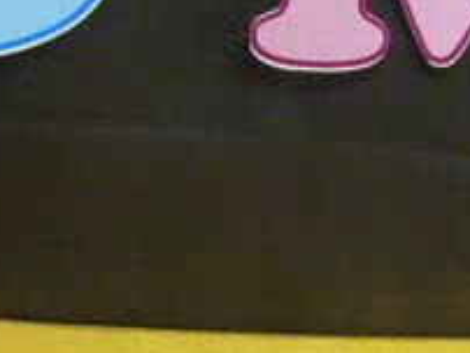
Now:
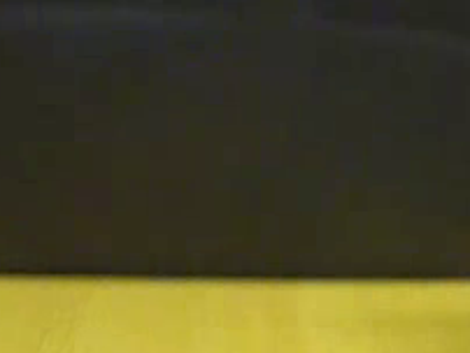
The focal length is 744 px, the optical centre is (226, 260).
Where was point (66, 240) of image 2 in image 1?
[116, 297]
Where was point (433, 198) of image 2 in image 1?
[397, 271]
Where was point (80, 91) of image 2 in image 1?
[132, 186]
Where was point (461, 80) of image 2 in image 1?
[414, 181]
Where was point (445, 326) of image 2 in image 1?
out of view
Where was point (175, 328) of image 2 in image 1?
out of view
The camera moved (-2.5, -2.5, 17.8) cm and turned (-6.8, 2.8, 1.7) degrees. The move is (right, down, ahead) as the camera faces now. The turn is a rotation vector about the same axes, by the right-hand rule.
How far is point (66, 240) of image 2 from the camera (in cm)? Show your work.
Same point in image 1: (116, 297)
Lens distortion: too large to triangulate
Estimated depth ~ 57.8 cm
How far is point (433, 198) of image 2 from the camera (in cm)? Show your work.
Same point in image 1: (397, 271)
Lens distortion: too large to triangulate
Estimated depth ~ 54.5 cm
